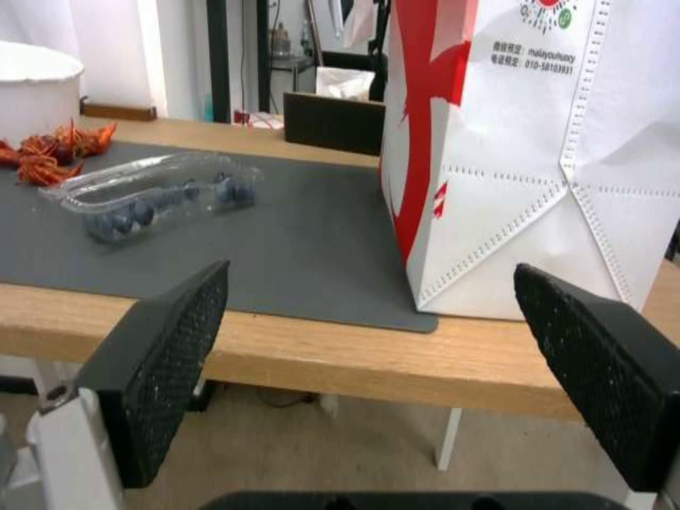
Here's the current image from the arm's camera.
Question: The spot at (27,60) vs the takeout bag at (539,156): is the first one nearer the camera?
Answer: No

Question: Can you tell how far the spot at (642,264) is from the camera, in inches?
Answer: Looks like 10.7 in.

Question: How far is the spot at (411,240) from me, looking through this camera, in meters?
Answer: The depth is 0.311 m.

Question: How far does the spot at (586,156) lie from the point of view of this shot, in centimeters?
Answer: I'd estimate 24.6 cm.

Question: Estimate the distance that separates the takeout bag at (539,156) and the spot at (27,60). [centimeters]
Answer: Estimated: 85.4 cm.

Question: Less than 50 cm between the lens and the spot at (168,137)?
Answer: No

